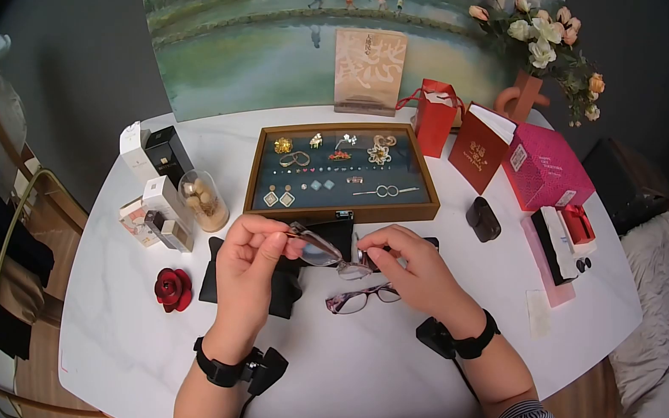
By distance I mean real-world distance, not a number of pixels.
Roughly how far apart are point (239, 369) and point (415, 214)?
0.376 m

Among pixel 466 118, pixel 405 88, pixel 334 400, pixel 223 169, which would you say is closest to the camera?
pixel 334 400

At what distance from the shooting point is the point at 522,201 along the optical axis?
497 mm

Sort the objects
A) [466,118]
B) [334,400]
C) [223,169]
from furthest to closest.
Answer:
[223,169] → [466,118] → [334,400]

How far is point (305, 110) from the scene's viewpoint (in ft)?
2.266

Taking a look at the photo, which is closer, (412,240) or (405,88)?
(412,240)

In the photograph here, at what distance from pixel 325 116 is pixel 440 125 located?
0.286m

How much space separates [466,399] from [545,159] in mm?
520

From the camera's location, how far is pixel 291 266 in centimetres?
37.0

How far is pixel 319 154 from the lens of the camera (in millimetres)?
562

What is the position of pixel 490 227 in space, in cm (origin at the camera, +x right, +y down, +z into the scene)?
(28.9, 3.2, 42.7)

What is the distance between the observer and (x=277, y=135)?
0.577m

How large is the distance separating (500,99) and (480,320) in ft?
1.943

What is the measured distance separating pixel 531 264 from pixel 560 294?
9.4 cm

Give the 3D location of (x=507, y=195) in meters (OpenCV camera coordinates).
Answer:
(0.406, -0.036, 0.522)

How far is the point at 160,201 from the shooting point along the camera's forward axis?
37.4 cm

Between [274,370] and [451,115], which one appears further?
[451,115]

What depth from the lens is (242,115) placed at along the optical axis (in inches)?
26.62

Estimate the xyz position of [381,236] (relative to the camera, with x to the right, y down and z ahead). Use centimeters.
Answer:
(5.0, 2.9, 27.9)

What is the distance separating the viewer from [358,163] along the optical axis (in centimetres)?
53.8

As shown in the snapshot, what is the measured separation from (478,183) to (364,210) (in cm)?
27.9

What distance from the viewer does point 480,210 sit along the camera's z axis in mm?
443
